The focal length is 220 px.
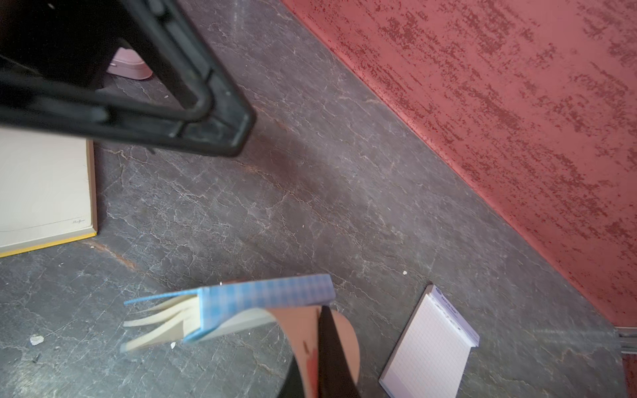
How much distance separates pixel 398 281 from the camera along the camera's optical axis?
0.330m

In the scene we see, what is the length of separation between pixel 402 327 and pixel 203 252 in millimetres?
272

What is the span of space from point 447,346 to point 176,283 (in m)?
0.355

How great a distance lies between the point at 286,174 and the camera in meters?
0.339

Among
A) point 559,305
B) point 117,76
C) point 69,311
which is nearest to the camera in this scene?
point 69,311

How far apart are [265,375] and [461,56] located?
1.796ft

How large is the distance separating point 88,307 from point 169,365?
0.089 m

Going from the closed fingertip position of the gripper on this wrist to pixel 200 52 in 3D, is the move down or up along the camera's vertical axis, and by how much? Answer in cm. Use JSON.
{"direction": "up", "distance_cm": 8.4}

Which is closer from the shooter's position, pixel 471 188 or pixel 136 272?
pixel 136 272

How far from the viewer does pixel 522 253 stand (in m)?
0.459

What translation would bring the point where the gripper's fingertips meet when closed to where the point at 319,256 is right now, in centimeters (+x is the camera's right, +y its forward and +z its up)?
(0.7, 20.7, -2.7)

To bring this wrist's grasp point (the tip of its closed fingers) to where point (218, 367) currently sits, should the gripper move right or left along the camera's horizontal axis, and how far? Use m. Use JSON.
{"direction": "left", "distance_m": 0.095}

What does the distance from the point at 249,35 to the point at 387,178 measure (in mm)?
379

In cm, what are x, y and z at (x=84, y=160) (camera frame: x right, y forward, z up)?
(-24.4, 23.6, 3.3)

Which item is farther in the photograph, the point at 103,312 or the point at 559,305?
the point at 559,305

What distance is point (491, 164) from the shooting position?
0.470 m

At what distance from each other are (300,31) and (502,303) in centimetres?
65.1

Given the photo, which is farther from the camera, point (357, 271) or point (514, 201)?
point (514, 201)

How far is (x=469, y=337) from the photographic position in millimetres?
317

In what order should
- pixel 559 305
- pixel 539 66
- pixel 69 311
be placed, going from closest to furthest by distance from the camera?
pixel 69 311 < pixel 539 66 < pixel 559 305

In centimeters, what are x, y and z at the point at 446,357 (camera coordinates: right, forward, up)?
(17.9, 30.1, -20.6)

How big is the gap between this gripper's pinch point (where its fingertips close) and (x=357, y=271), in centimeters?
23.2

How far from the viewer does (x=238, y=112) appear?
64 mm

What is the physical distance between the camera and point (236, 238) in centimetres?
27.4

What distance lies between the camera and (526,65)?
0.360 m

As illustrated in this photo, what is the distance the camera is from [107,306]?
0.682 ft

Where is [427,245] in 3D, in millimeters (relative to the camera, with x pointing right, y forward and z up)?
(192, 380, -81)
